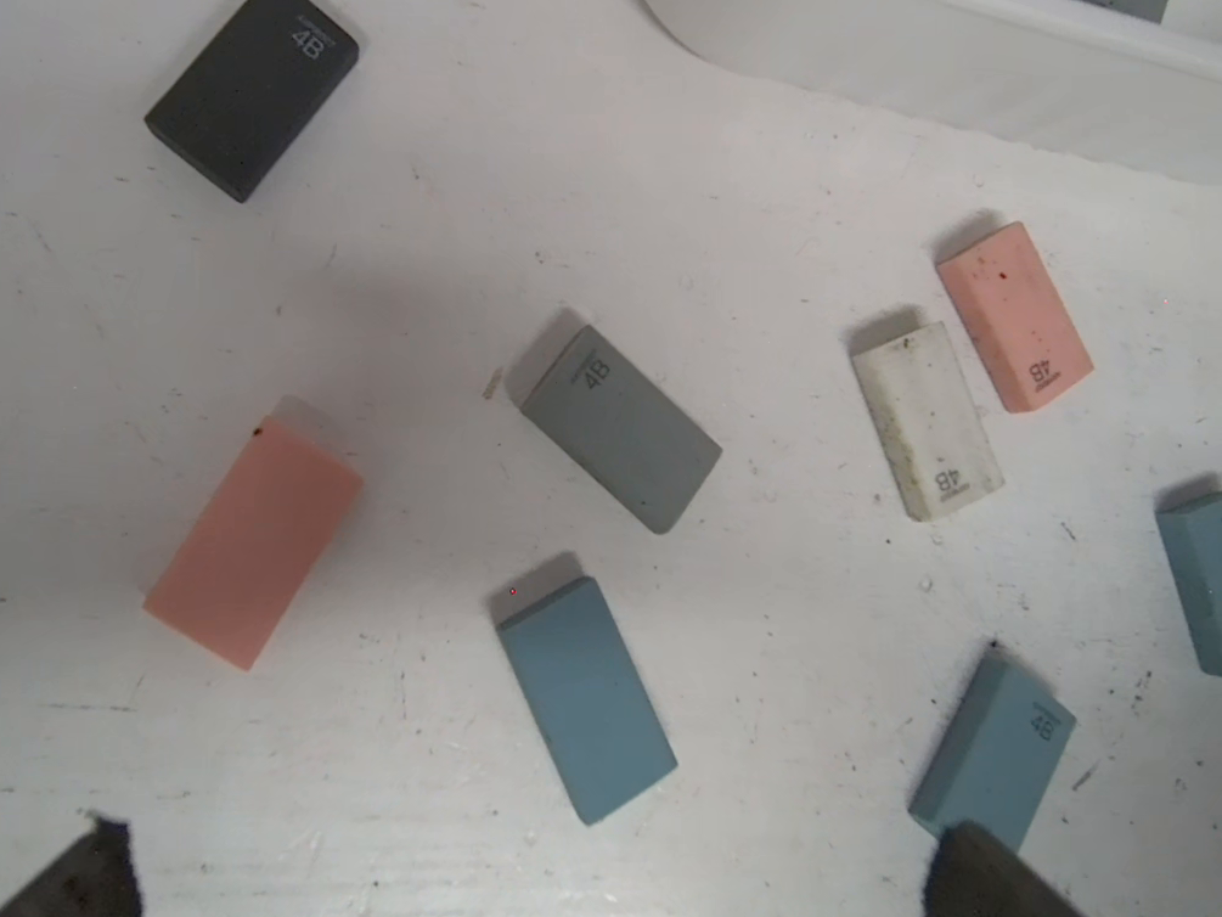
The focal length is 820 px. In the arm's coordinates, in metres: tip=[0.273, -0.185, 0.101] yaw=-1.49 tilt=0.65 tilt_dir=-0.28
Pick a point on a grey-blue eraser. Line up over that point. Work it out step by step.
Grey-blue eraser: at (570, 662)
Spot straight below the gripper: (416, 697)
Gap right in the image ≈ 0.033 m
Gap up in the image ≈ 0.007 m
Image right, in the arm's axes = (cos(yaw), sin(yaw)) = (cos(-1.49), sin(-1.49)) = (0.081, -0.997)
Image up, in the arm's axes = (-sin(yaw), cos(yaw)) = (0.997, 0.081)
Move = gap right × image right + gap up × image up = 0.033 × (0.081, -0.997) + 0.007 × (0.997, 0.081) = (0.010, -0.032) m
Target = tip + move = (0.273, -0.185) + (0.010, -0.032) = (0.283, -0.217) m
Length of the move = √(0.010² + (-0.032)²) = 0.034 m
Lined up before moving (within 0.02 m)? 0.034 ≥ 0.02, so no
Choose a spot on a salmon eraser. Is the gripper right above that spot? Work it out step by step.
Salmon eraser: at (254, 545)
Spot straight below the gripper: (416, 697)
Gap right in the image ≈ -0.036 m
Gap up in the image ≈ 0.032 m
Image right, in the arm's axes = (cos(yaw), sin(yaw)) = (cos(-1.49), sin(-1.49)) = (0.081, -0.997)
Image up, in the arm's axes = (-sin(yaw), cos(yaw)) = (0.997, 0.081)
Move = gap right × image right + gap up × image up = -0.036 × (0.081, -0.997) + 0.032 × (0.997, 0.081) = (0.029, 0.038) m
Target = tip + move = (0.273, -0.185) + (0.029, 0.038) = (0.302, -0.147) m
Length of the move = √(0.029² + 0.038²) = 0.048 m
Lined up (within 0.02 m)? 0.048 ≥ 0.02, so no
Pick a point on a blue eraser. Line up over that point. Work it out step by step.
Blue eraser: at (1211, 534)
Spot straight below the gripper: (416, 697)
Gap right in the image ≈ 0.220 m
Gap up in the image ≈ 0.032 m
Image right, in the arm's axes = (cos(yaw), sin(yaw)) = (cos(-1.49), sin(-1.49)) = (0.081, -0.997)
Image up, in the arm's axes = (-sin(yaw), cos(yaw)) = (0.997, 0.081)
Move = gap right × image right + gap up × image up = 0.220 × (0.081, -0.997) + 0.032 × (0.997, 0.081) = (0.050, -0.217) m
Target = tip + move = (0.273, -0.185) + (0.050, -0.217) = (0.323, -0.402) m
Length of the move = √(0.050² + (-0.217)²) = 0.223 m
Lined up before moving (within 0.02 m)? 0.223 ≥ 0.02, so no
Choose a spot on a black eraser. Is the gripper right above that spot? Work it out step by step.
Black eraser: at (230, 114)
Spot straight below the gripper: (416, 697)
Gap right in the image ≈ -0.043 m
Gap up in the image ≈ 0.120 m
Image right, in the arm's axes = (cos(yaw), sin(yaw)) = (cos(-1.49), sin(-1.49)) = (0.081, -0.997)
Image up, in the arm's axes = (-sin(yaw), cos(yaw)) = (0.997, 0.081)
Move = gap right × image right + gap up × image up = -0.043 × (0.081, -0.997) + 0.120 × (0.997, 0.081) = (0.116, 0.053) m
Target = tip + move = (0.273, -0.185) + (0.116, 0.053) = (0.389, -0.132) m
Length of the move = √(0.116² + 0.053²) = 0.128 m
Lined up (within 0.02 m)? 0.128 ≥ 0.02, so no
